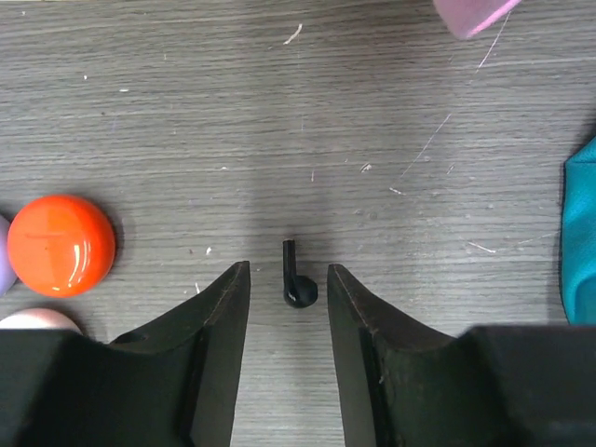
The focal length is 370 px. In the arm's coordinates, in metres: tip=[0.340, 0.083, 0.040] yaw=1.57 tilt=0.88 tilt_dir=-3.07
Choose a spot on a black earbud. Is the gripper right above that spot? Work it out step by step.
Black earbud: pixel (301, 291)
Going straight down, the gripper lands at: (292, 266)
Offset right in the picture ≈ 0.004 m
Offset up in the picture ≈ -0.011 m
Picture right, in the arm's axes = (cos(yaw), sin(yaw)) = (cos(1.57), sin(1.57)) = (0.001, 1.000)
Picture up, in the arm's axes = (-sin(yaw), cos(yaw)) = (-1.000, 0.001)
Move = offset right × picture right + offset up × picture up = 0.004 × (0.001, 1.000) + (-0.011) × (-1.000, 0.001) = (0.011, 0.004) m
Target = tip + move = (0.340, 0.083) + (0.011, 0.004) = (0.351, 0.087) m
Distance to move = √(0.011² + 0.004²) = 0.012 m
Lined up (within 0.02 m)? 0.012 < 0.02, so yes
